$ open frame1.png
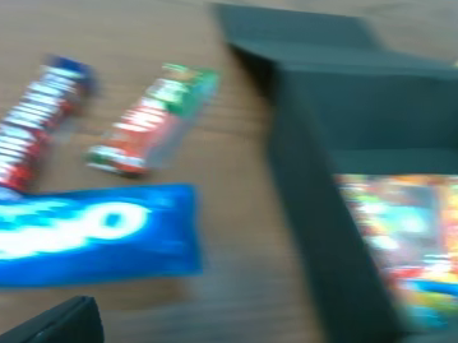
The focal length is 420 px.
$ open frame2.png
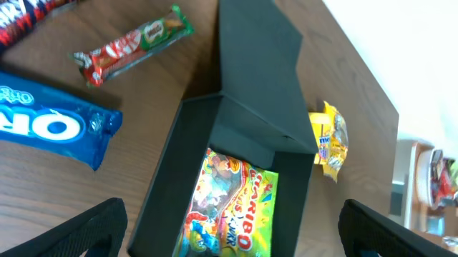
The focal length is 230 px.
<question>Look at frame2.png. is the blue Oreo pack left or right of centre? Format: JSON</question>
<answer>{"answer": "left"}</answer>
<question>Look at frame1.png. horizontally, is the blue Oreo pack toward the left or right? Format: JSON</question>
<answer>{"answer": "left"}</answer>
